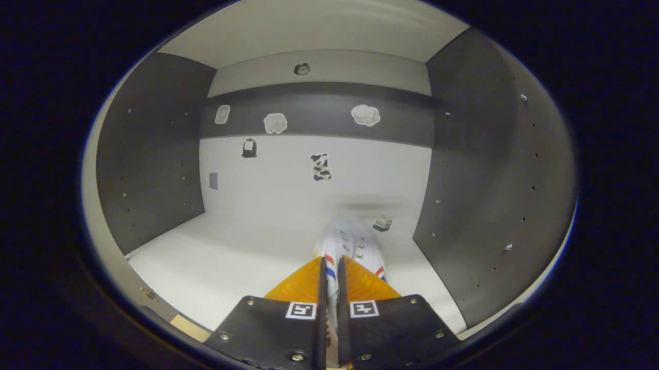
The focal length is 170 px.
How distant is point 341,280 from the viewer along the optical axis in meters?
0.101

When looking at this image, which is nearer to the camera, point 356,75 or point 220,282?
point 220,282

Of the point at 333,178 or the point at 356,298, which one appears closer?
the point at 356,298

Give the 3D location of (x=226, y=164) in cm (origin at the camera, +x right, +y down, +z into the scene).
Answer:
(-21.4, -5.1, 29.4)

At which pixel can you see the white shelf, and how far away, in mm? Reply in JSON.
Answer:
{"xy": [216, 267], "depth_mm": 168}

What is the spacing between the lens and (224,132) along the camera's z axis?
0.276 m

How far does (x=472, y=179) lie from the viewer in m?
0.138

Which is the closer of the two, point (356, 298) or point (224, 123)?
point (356, 298)

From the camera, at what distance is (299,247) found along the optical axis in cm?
25.8

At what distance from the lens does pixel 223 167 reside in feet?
0.969

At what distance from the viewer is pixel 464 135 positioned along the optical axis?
148 millimetres

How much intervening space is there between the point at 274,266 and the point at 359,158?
0.781ft

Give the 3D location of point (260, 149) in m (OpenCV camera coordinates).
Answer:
(-0.129, -0.077, 0.284)

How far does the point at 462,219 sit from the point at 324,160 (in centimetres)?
23.4

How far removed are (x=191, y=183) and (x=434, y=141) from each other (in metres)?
0.501

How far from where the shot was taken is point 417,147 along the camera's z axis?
0.845 ft

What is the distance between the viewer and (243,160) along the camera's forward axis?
0.290m

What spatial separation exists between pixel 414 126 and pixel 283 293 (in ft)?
1.032
